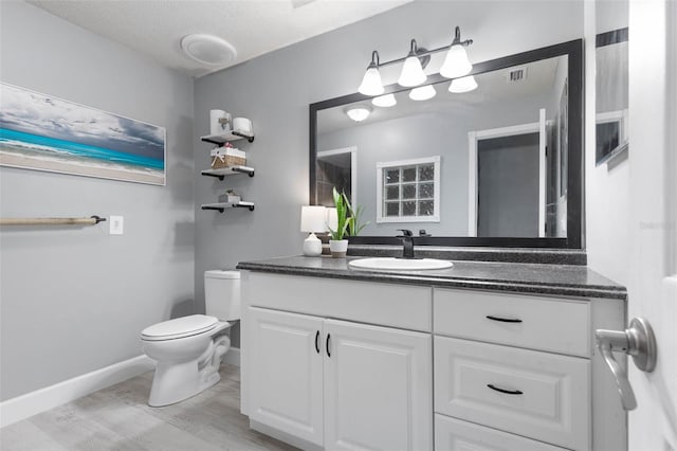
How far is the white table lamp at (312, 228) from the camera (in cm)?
211.9
